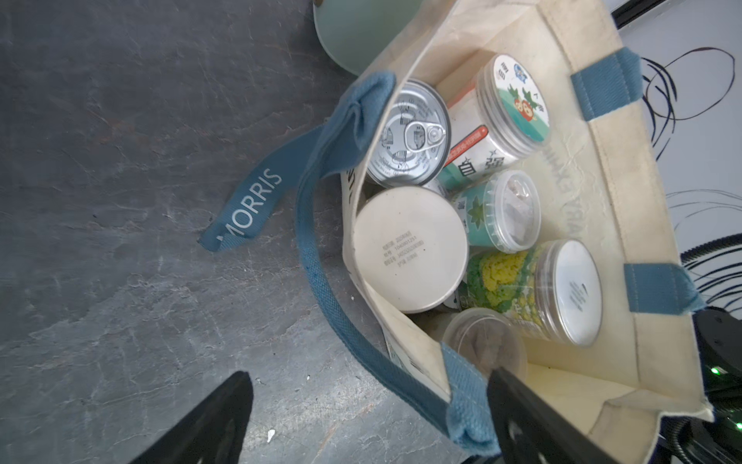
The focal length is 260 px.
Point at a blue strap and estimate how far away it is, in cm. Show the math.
Location: (606, 84)
Opposite edges: (600, 60), (620, 107)
Size in pixels = √((620 - 600)² + (107 - 60)²) = 51 px
True size ≈ 3.8 cm
Depth = focal length · true size / size in pixels = 260 · 3.8 / 51 = 19.4 cm
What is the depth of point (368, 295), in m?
0.13
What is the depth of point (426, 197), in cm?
18.5
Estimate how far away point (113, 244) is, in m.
0.21
